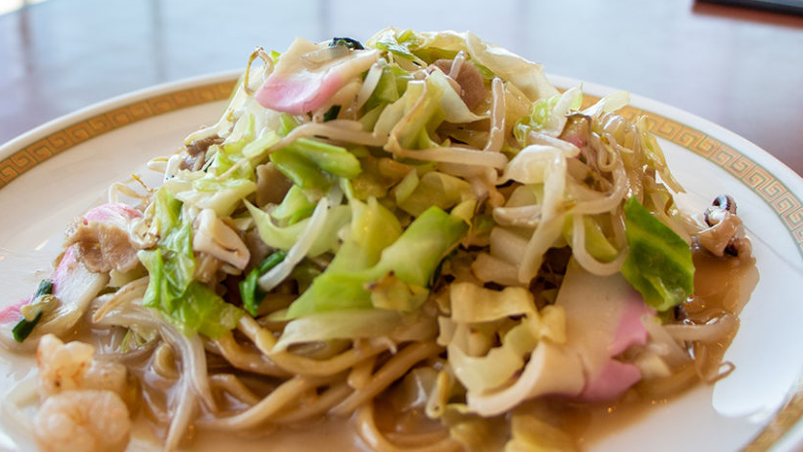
Can you measure the cooked shrimp at (82,426) to the steamed vegetable pile at (394,256) in millimeters? Use a full sentence.
=> The actual distance between the cooked shrimp at (82,426) and the steamed vegetable pile at (394,256) is close to 89 mm.
Can you tell how far the steamed vegetable pile at (394,256) is from the camera in millimeters? Use a full sentence.
=> The z-distance from the camera to the steamed vegetable pile at (394,256) is 347 mm.
How far away from the viewer does the cooked shrimp at (82,426) sit in millimeters? Use a full sentence.
=> The cooked shrimp at (82,426) is at a depth of 328 mm.
How far off is the surface at (36,228) from whoever took this picture in millimeters? Use a full sentence.
=> The camera sees the surface at (36,228) at a depth of 423 mm.
Now find how far the surface at (639,311) is from the surface at (36,228). Report lengths in millimeters. Use a full sentence.
=> The Euclidean distance from the surface at (36,228) to the surface at (639,311) measures 185 mm.
Estimate how far from the lens the surface at (536,352) is. Report lengths in millimeters. Use a full sentence.
=> The surface at (536,352) lies at roughly 339 mm from the camera.
